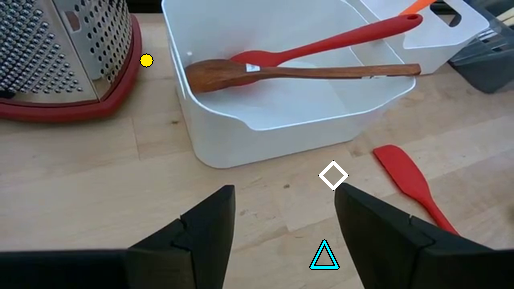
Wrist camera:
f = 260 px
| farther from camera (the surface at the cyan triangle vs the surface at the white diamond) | The surface at the white diamond. |
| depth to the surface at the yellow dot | 27.8 cm. |
